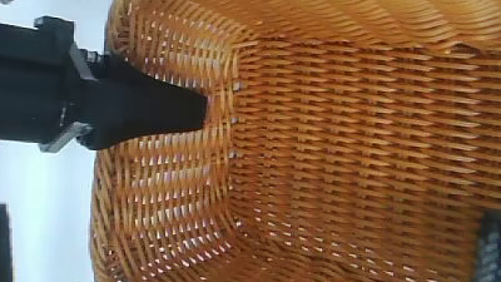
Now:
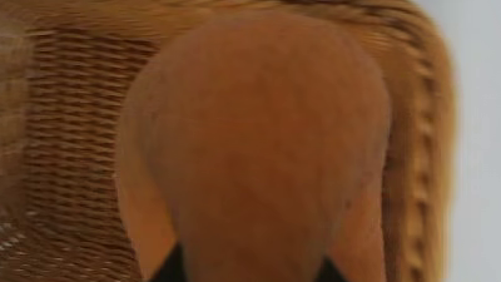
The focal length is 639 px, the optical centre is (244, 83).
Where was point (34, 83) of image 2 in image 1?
[239, 94]
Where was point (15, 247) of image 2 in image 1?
[222, 255]
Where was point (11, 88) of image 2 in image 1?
[219, 99]
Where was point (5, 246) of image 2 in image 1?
[213, 253]
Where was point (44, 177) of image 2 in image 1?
[250, 187]
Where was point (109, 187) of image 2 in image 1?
[311, 196]
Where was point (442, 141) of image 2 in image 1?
out of view
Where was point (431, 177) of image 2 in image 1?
out of view
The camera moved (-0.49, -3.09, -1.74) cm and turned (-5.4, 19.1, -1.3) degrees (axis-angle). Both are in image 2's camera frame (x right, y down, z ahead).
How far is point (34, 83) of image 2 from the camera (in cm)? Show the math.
Same point in image 1: (239, 94)
Lens distortion: small
Without the rotation = (239, 94) rotated by (5.4, -19.1, 1.3) degrees = (17, 29)
Parallax in y = 29 − 83 = -54 px
Pixels from centre = 29 − 83 = -54 px
Depth = (focal length × move down − pixels from centre × move ahead) / parallax = (639 × (-3.09) − (-54) × (-1.74)) / (-54) = (-1974.51 − 93.96) / (-54) = -2068.47 / (-54) = 38.3 cm
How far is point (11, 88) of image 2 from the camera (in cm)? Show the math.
Same point in image 1: (219, 99)
Lens distortion: small
Without the rotation = (219, 99) rotated by (5.4, -19.1, 1.3) degrees = (-6, 34)
Parallax in y = 34 − 88 = -54 px
Pixels from centre = 34 − 83 = -49 px
Depth = (focal length × move down − pixels from centre × move ahead) / parallax = (639 × (-3.09) − (-49) × (-1.74)) / (-54) = (-1974.51 − 85.26) / (-54) = -2059.77 / (-54) = 38.1 cm
